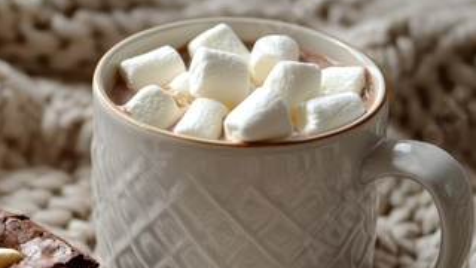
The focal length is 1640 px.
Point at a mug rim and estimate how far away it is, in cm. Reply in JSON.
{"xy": [244, 145], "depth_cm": 47.9}
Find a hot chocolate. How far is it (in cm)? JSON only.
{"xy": [241, 90], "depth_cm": 50.3}
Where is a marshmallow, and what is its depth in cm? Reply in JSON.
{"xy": [327, 112], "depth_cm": 49.0}
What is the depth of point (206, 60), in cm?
50.1
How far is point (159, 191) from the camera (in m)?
0.50
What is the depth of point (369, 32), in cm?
61.6
